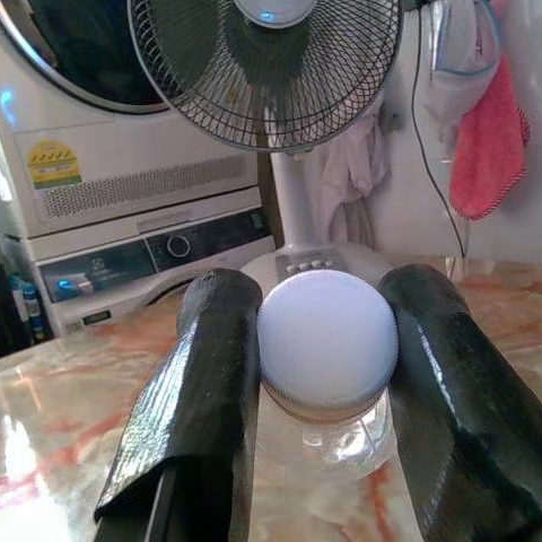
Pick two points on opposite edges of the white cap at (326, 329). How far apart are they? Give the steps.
Physical span: about 2.9 cm
Endpoints: (321, 270), (335, 418)
Apparent span = sqrt((335 - 321)^2 + (418 - 270)^2) = 149 px
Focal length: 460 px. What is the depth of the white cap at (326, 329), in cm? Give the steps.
Depth = focal length * physical span / apparent span = 460 * 2.9 / 149 = 9.0 cm
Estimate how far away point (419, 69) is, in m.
0.840
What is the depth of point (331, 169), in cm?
96.6
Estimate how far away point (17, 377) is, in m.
0.602
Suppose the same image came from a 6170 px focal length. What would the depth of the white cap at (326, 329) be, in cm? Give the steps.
Depth = focal length * physical span / apparent span = 6170 * 2.9 / 149 = 120.1 cm
